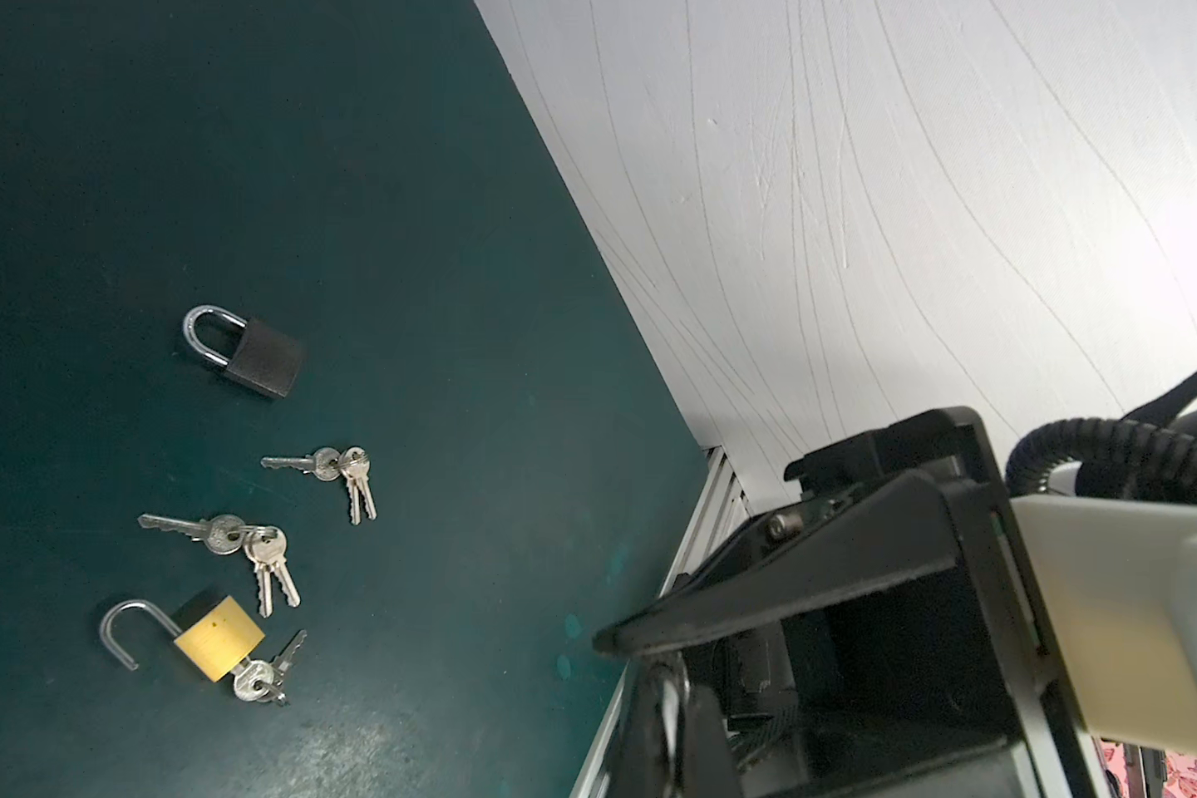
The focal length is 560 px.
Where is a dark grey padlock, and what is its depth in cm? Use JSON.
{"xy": [264, 364], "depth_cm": 28.3}
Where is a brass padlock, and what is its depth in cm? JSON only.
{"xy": [219, 642], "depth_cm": 24.2}
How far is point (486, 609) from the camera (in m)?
0.372
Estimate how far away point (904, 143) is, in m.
0.529
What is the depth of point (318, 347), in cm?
32.1
